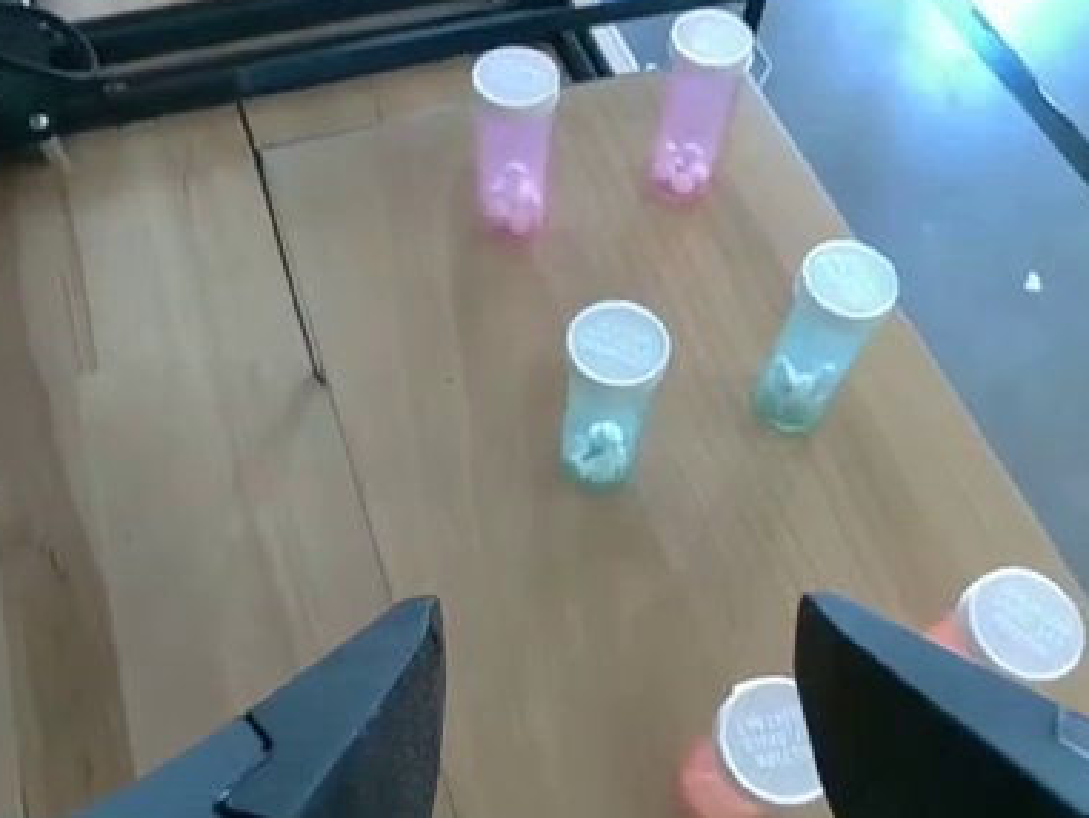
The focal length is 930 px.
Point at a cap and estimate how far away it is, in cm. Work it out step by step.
Pixel: (761, 727)
Edges: (749, 683), (778, 805)
Size in the image = √((778 - 749)² + (805 - 683)²) = 125 px
Actual size ≈ 2.4 cm
Distance = focal length · actual size / size in the image = 930 · 2.4 / 125 = 17.9 cm
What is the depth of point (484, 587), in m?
0.267
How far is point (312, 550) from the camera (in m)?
0.426
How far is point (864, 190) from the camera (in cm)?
170.4
